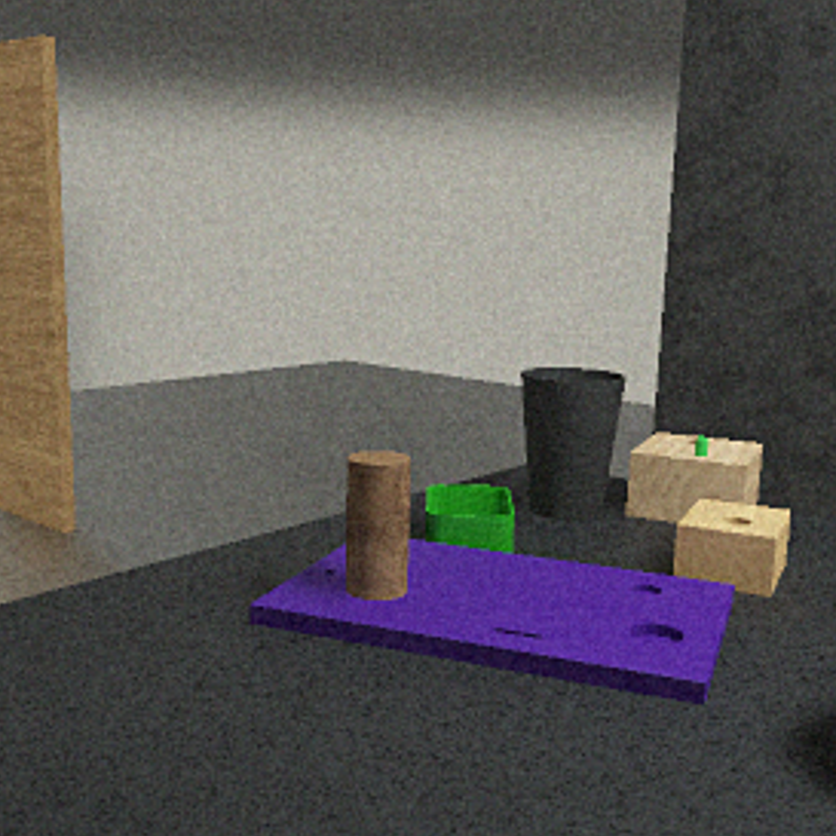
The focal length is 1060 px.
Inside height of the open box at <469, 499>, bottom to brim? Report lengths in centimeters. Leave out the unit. 2
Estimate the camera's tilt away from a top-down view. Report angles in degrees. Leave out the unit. 80
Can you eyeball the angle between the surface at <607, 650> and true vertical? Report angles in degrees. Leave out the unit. 88
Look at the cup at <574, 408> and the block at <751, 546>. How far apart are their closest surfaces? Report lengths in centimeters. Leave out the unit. 8
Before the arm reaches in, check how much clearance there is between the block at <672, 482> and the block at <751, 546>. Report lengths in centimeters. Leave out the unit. 6
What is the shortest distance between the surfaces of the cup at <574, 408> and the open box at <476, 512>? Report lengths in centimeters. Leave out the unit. 3
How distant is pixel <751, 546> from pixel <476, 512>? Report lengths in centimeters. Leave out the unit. 18
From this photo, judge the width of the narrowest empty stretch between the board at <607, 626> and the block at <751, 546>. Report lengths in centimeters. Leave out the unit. 2
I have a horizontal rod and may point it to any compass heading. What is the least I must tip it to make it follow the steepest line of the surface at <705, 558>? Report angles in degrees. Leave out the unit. 90
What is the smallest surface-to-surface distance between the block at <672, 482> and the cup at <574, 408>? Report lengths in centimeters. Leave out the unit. 1
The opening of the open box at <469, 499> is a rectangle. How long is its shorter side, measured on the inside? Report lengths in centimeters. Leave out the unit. 5
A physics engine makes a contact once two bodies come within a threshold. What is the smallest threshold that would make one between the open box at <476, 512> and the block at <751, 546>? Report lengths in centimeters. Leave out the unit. 9
